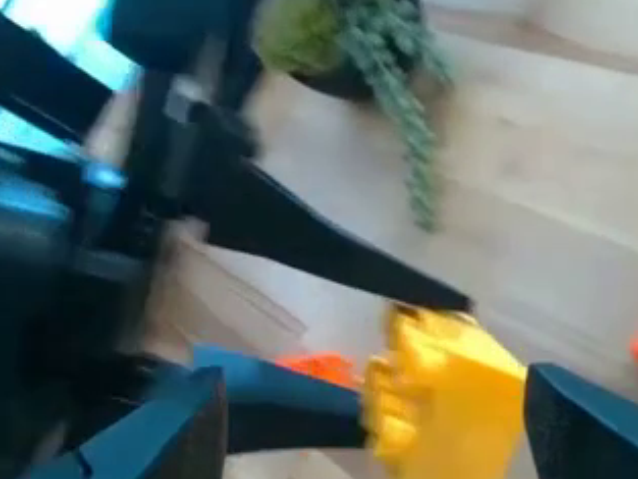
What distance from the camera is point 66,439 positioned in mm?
158

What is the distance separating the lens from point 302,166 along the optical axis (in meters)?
0.470

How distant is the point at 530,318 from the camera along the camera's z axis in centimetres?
33.6

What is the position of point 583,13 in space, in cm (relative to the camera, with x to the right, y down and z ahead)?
(15.3, -13.0, 38.7)

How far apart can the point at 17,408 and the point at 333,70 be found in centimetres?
31.1

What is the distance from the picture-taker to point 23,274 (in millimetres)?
141

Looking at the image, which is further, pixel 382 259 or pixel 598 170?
pixel 598 170

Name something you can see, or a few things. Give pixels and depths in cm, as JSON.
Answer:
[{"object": "small potted plant", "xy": [357, 13], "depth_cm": 39.1}]

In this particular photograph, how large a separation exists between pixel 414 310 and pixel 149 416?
94mm

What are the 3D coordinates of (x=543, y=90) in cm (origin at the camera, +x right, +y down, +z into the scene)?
(12.9, -8.5, 38.3)

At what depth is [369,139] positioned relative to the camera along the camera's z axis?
1.455 ft

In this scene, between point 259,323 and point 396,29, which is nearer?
point 396,29

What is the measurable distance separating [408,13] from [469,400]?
30.9 centimetres

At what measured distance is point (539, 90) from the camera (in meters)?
0.385

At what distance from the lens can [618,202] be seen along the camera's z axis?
0.334m

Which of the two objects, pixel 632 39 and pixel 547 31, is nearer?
pixel 632 39

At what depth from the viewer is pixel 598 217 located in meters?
0.337

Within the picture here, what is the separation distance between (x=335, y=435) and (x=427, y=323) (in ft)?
0.115
